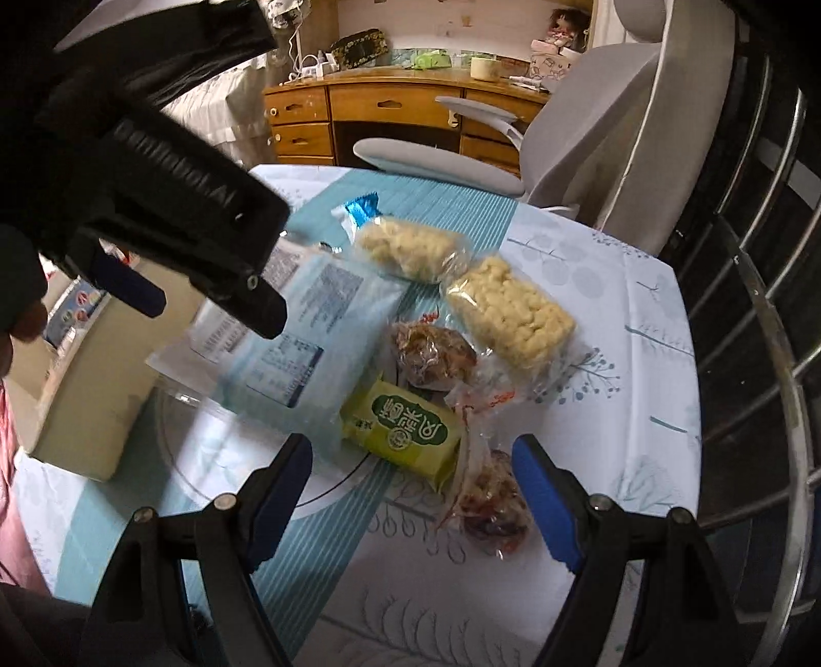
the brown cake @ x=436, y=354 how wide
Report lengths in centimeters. 5.0
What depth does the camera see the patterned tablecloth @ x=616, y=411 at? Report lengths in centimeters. 18.9
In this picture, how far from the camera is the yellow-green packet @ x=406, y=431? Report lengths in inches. 6.2
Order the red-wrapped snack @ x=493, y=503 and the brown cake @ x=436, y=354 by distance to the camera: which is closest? red-wrapped snack
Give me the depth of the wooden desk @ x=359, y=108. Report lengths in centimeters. 88.3
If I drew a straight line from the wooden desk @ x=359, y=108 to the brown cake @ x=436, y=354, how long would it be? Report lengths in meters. 1.147
